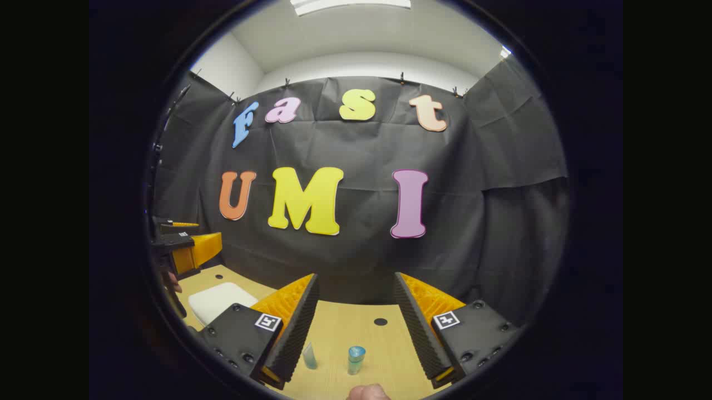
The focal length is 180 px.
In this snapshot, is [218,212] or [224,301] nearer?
[224,301]

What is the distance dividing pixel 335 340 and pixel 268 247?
1.904 ft

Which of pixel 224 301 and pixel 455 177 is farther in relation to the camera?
pixel 455 177

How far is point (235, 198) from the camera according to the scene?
34.11 inches

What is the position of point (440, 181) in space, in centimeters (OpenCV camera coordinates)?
(39.4, -18.2, 74.7)

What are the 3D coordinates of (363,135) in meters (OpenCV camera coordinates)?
(0.050, -0.432, 0.784)

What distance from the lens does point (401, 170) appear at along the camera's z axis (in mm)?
750

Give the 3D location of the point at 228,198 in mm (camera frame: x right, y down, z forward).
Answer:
(-718, -123, 874)

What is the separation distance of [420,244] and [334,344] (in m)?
0.576

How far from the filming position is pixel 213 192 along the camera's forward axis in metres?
0.909

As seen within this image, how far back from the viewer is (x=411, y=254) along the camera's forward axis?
75.6 cm

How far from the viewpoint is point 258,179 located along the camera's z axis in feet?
2.799

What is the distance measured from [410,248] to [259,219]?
73.7 cm

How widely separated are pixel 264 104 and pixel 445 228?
1322mm

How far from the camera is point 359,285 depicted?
30.81 inches

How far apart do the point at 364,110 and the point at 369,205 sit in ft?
1.847

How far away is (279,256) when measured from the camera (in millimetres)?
812

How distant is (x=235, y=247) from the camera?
2.863ft

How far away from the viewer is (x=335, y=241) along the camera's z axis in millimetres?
776

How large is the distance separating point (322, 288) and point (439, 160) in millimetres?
866
